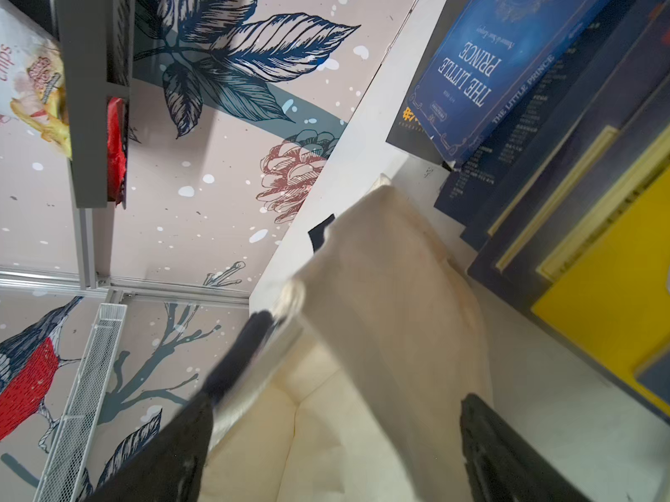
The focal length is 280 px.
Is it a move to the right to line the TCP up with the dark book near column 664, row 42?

yes

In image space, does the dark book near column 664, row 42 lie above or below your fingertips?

above

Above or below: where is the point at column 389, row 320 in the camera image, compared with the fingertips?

above

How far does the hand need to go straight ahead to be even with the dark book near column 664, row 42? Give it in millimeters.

101

